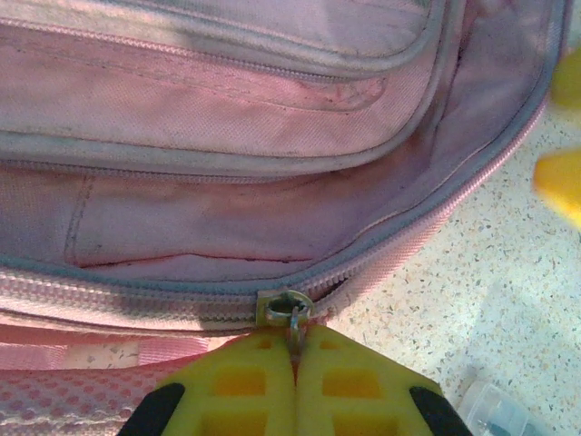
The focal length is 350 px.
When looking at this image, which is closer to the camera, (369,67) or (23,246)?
(23,246)

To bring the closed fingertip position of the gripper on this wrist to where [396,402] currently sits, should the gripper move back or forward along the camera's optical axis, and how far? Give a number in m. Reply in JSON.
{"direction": "back", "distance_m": 0.035}

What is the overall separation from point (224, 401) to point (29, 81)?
0.104 metres

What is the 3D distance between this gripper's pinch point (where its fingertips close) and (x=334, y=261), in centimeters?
2.8

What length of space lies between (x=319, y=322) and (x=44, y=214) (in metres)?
0.090

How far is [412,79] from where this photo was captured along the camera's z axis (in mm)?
143

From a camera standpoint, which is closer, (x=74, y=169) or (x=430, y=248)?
(x=74, y=169)

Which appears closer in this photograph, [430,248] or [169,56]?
[169,56]

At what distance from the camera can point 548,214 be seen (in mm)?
227

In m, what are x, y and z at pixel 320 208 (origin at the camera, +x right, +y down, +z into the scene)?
(0.011, -0.004, 0.137)

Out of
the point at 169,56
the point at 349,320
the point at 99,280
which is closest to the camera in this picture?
the point at 99,280

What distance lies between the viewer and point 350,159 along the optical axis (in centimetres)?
13.5

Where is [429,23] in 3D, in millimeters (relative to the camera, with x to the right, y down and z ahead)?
(56, -78, 140)

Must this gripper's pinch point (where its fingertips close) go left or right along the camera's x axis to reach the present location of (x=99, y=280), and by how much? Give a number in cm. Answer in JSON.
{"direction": "left", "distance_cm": 4.8}

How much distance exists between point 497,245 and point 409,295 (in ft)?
0.231

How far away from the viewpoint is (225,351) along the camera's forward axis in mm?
75

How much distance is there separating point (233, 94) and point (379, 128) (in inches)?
2.31

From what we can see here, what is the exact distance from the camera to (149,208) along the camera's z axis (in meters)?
0.118

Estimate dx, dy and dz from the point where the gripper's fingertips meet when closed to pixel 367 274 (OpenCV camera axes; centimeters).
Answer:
(2.2, -1.7, 1.6)

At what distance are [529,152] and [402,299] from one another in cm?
13.8

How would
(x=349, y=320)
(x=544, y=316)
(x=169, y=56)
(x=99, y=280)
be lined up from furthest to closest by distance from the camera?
(x=544, y=316) → (x=349, y=320) → (x=169, y=56) → (x=99, y=280)

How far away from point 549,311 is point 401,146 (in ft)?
0.516

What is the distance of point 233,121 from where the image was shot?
11.7 centimetres

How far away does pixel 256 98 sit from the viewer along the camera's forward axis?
12.1 cm

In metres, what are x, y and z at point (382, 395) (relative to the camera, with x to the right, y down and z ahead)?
(0.016, 0.031, 0.061)

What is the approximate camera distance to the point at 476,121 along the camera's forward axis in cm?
14.2

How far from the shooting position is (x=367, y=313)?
0.174 meters
